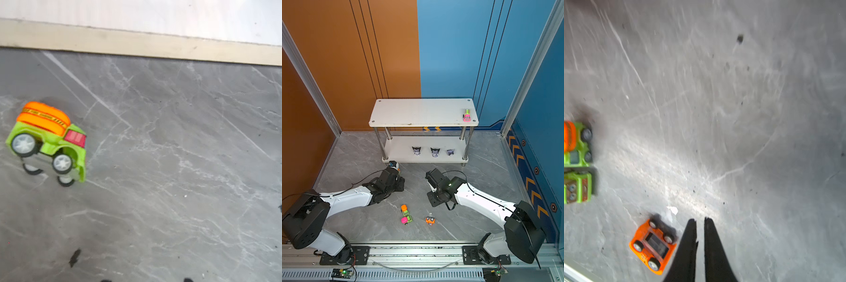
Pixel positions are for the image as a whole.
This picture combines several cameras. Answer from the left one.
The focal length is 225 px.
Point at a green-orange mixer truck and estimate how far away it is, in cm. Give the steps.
Position in the image: (47, 142)
Edge pixels: (12, 129), (85, 157)
Apparent size = √((85 - 12)² + (157 - 129)²) = 78 px
Actual size ≈ 4.4 cm
Depth = focal length · actual size / apparent size = 225 · 4.4 / 78 = 12.7 cm
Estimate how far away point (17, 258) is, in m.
0.133
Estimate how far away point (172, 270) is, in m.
0.152
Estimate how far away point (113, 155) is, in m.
0.165
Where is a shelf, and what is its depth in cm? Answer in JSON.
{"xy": [111, 2], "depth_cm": 12.1}
